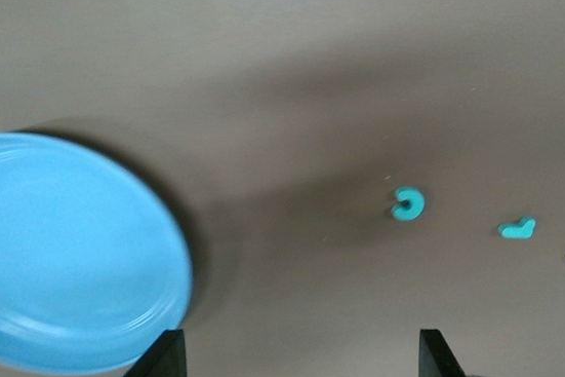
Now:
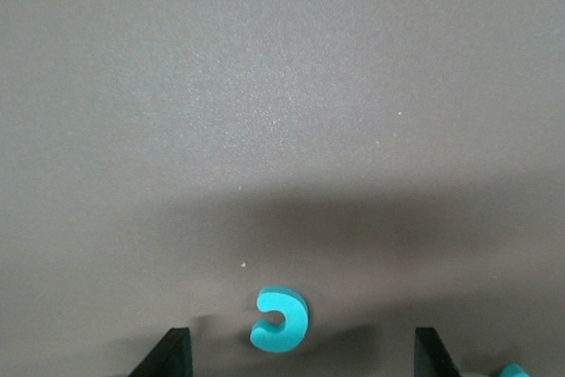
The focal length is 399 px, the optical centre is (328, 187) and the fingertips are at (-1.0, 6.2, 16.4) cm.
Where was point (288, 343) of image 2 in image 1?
[413, 215]
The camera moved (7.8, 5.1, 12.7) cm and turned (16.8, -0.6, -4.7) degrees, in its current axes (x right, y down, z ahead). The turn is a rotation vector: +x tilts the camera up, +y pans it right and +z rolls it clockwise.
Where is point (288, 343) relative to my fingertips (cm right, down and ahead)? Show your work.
Match in image 1: (413, 215)
Lens distortion: small
With the camera's turn undone = (413, 215) rotated by (-16.8, 0.6, 4.7) degrees = (416, 347)
Disparity in x = 416 − 288 = 128 px
Pixels from centre = 416 − 328 = 88 px
Depth = (focal length × move right − pixels from centre × move ahead) ÷ disparity = (399 × 7.8 − 88 × 12.7) ÷ 128 = (3112.2 − 1117.6) ÷ 128 = 1994.6 ÷ 128 = 15.6 cm
Right of the camera = (x − centre x) × depth ÷ focal length = (288 − 328) × 15.6 ÷ 399 = -1.6 cm
Down from the camera = (y − centre y) × depth ÷ focal length = (343 − 187) × 15.6 ÷ 399 = 6.1 cm
From the fingertips = (right, down, depth) − fingertips = (-1.6, 6.1, 15.6) − (-1.0, 6.2, 16.4) = (-0.6, -0.1, -0.8) cm
Between the fingers? yes
